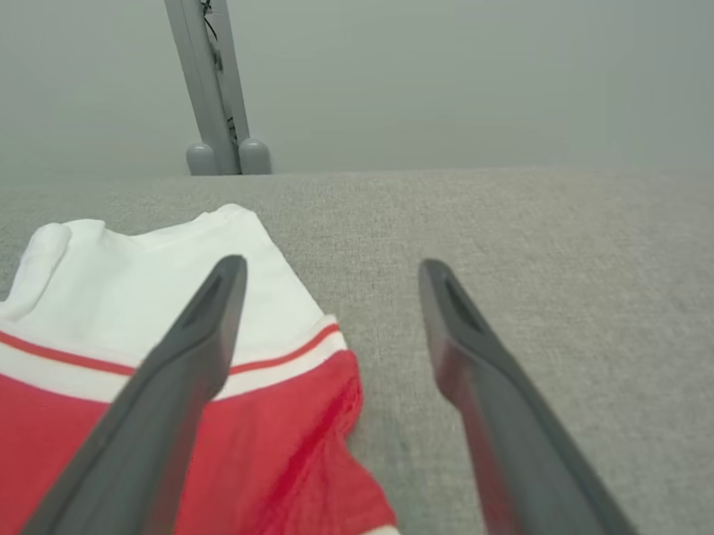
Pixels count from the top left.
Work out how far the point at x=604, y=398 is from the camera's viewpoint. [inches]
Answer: ~6.3 in
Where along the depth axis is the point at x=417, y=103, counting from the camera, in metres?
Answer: ~0.531 m
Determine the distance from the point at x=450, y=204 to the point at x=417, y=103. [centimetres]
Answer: ~32.0 cm
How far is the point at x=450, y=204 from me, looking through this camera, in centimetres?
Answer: ~25.8 cm
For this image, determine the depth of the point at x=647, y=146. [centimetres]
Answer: ~56.0 cm
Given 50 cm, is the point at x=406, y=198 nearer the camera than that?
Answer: yes
